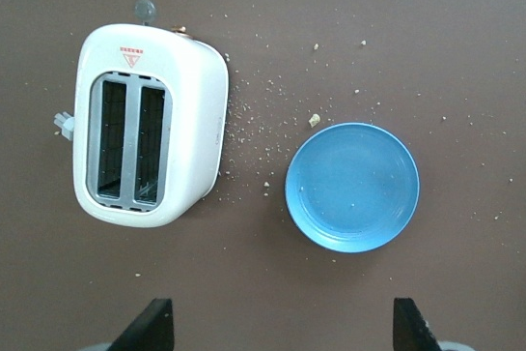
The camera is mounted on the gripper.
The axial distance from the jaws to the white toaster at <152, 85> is 0.24 meters.
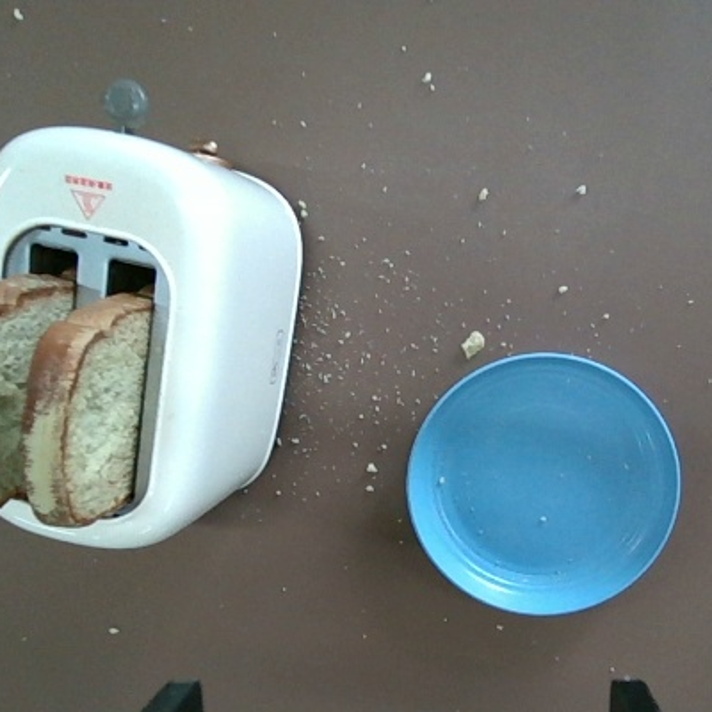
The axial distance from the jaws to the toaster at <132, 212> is 0.19 meters.
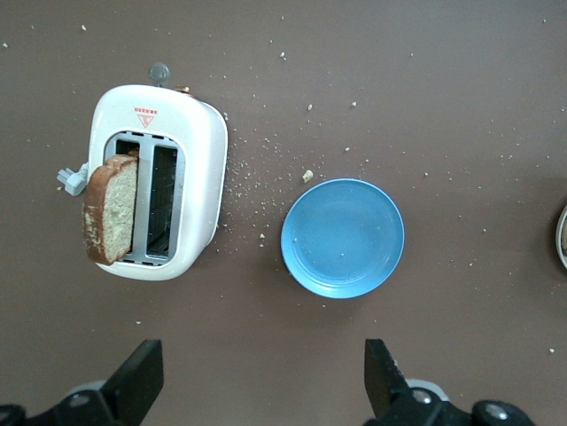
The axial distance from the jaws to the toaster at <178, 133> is 0.22 meters.
